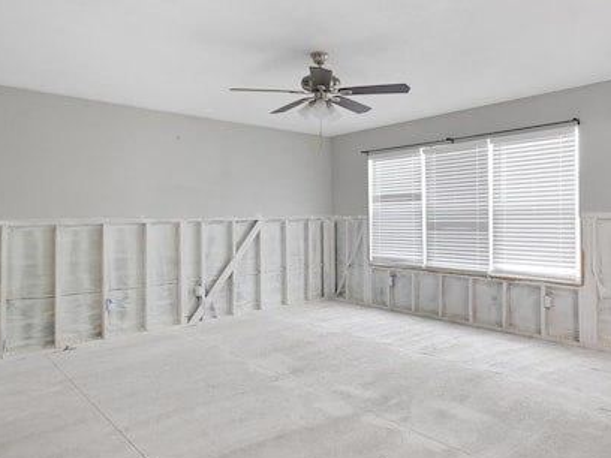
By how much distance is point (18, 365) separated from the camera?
510cm

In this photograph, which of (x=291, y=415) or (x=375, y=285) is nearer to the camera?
(x=291, y=415)

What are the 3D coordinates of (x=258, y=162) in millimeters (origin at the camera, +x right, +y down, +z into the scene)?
(-746, -1109, 7414)

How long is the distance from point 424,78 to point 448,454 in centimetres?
361

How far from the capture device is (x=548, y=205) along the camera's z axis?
5.12 metres

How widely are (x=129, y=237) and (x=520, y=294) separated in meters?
5.19

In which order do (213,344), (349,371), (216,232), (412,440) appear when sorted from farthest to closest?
1. (216,232)
2. (213,344)
3. (349,371)
4. (412,440)

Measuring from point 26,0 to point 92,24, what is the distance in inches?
17.8

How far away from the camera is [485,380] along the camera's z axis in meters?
4.01

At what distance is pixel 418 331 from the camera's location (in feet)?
19.1

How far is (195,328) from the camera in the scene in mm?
6430

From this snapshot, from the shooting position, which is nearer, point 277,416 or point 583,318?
point 277,416

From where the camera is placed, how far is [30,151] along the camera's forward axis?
5547 mm

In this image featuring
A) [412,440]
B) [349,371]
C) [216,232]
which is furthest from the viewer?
[216,232]

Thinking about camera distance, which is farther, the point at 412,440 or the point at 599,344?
the point at 599,344

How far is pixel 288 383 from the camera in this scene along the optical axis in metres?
4.20

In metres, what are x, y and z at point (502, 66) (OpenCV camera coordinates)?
(1.99, -1.64, 4.22)

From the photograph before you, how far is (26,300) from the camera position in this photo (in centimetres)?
553

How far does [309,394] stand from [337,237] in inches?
178

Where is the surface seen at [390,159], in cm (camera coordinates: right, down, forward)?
(142, -116, 720)

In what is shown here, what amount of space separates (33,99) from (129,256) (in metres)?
2.18

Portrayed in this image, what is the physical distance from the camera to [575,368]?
4.21m

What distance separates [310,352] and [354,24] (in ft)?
11.3
